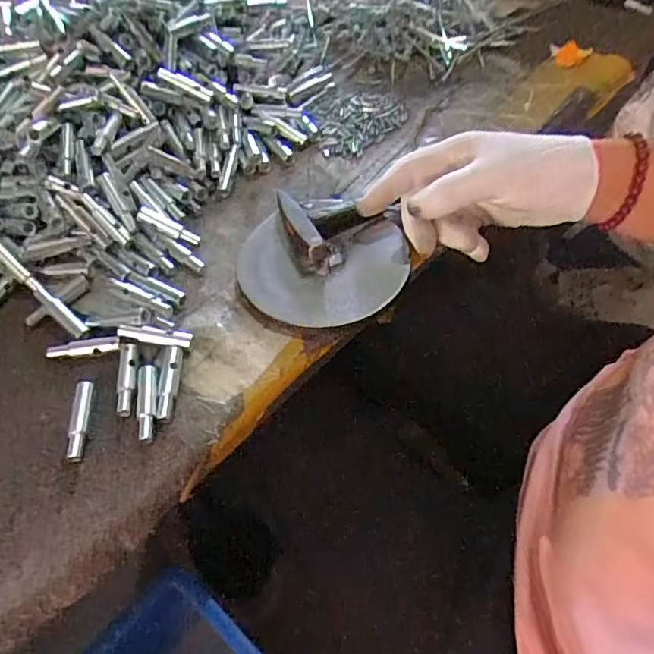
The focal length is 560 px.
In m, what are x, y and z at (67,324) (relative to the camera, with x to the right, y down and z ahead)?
(-0.183, -0.002, 0.391)

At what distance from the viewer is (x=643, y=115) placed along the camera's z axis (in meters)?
0.629

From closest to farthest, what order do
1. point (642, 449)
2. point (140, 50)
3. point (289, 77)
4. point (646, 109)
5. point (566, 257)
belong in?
1. point (642, 449)
2. point (140, 50)
3. point (289, 77)
4. point (646, 109)
5. point (566, 257)

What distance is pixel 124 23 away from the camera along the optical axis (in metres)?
0.488

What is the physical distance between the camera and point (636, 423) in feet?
0.965

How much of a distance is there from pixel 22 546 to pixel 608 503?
0.316 metres

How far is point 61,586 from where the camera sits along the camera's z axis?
30.0 centimetres

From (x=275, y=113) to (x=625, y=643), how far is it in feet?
1.534

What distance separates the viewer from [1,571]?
0.989ft

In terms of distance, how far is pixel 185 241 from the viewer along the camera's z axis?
43.6 cm

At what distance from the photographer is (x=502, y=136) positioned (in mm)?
390

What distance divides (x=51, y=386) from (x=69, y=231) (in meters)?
0.127

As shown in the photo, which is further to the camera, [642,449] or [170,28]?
[170,28]

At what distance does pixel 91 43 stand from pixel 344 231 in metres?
0.275

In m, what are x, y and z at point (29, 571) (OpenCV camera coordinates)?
(-0.160, 0.132, 0.299)

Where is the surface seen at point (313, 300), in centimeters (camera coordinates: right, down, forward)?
(-0.9, -1.9, 39.4)

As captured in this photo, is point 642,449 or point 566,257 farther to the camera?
point 566,257

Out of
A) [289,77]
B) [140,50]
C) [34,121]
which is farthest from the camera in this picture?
[289,77]

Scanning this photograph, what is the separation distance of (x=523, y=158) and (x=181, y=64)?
323 millimetres

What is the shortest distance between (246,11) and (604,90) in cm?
37.3

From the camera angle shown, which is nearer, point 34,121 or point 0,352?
point 0,352

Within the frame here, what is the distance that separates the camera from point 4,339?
0.402 m

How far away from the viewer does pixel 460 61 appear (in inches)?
22.73
